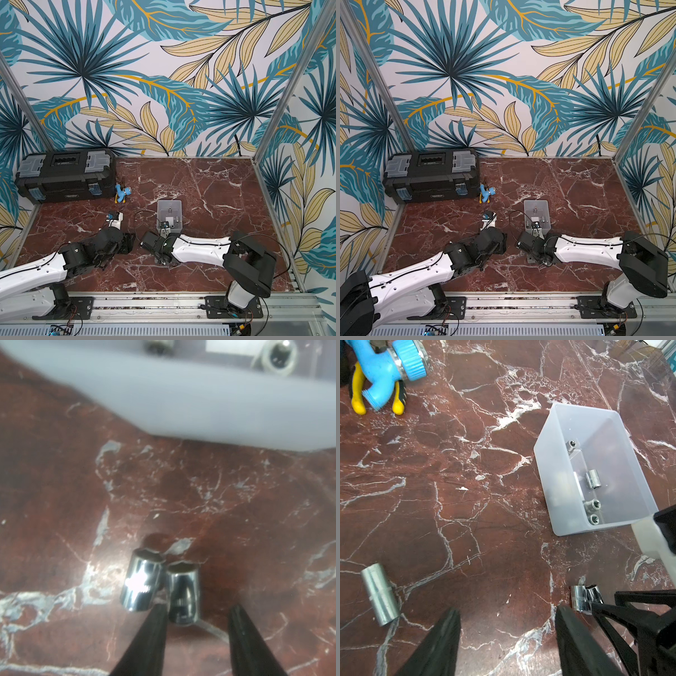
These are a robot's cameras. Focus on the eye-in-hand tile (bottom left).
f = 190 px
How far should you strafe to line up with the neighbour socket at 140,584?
0.028 meters to the left
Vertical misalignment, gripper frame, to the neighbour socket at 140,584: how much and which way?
0.014 meters up
